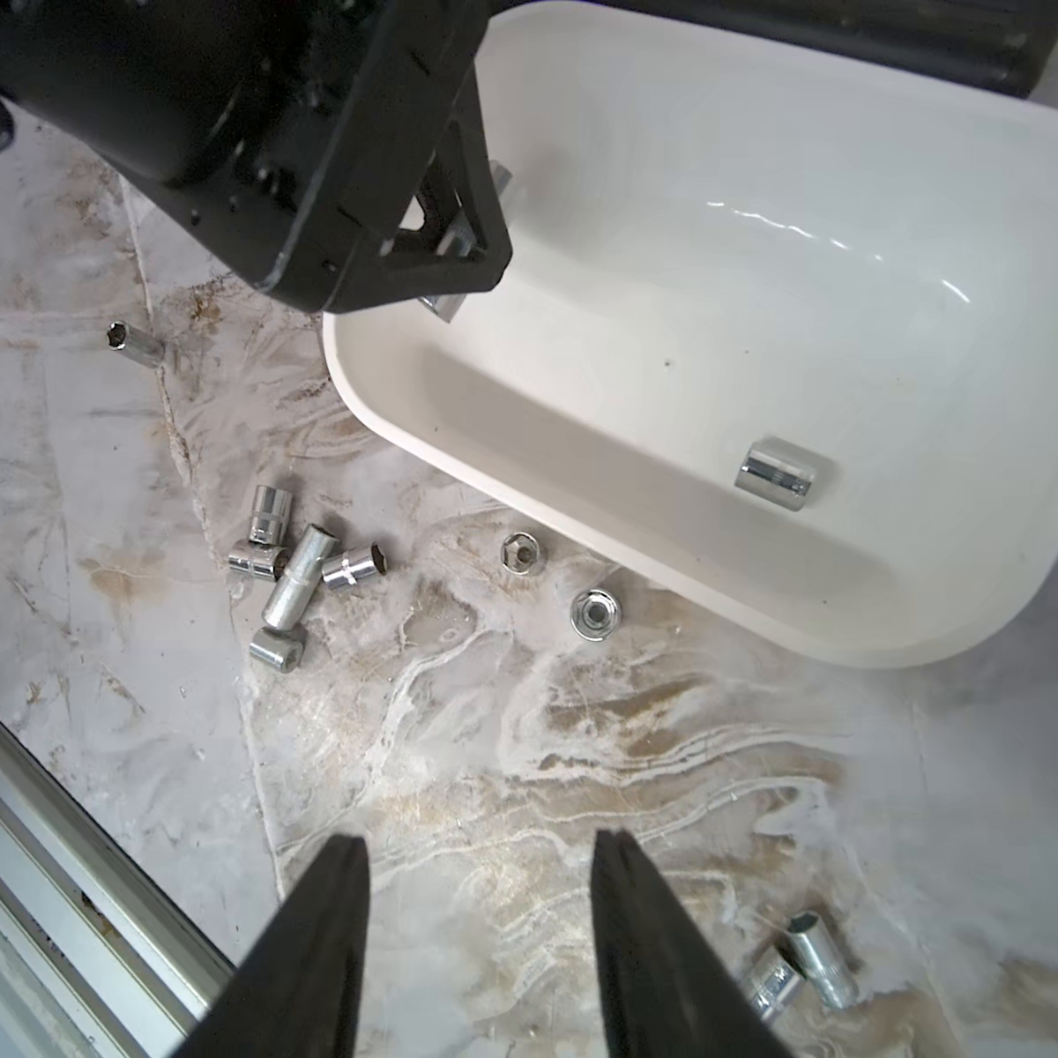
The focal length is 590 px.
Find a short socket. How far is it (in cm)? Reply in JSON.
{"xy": [362, 563], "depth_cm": 26.8}
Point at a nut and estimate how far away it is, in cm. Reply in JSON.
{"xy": [521, 553], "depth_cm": 25.4}
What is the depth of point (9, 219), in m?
0.380
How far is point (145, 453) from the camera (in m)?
0.328
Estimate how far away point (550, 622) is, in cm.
25.7
